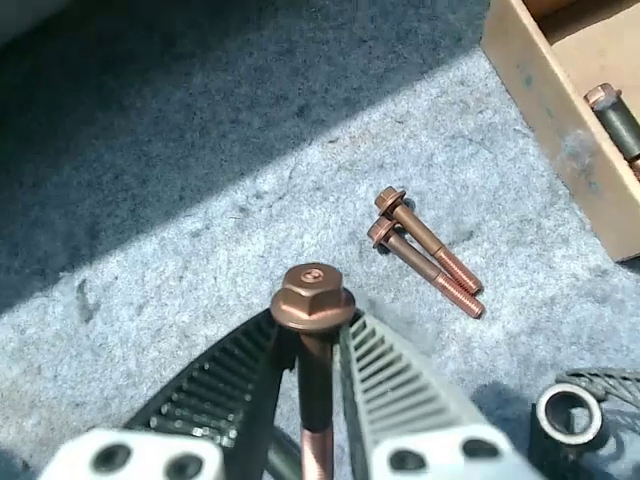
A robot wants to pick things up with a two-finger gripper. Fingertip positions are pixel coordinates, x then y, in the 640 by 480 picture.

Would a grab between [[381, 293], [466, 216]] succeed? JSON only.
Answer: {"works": true}

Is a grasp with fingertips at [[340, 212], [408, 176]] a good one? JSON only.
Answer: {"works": false, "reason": "slips"}

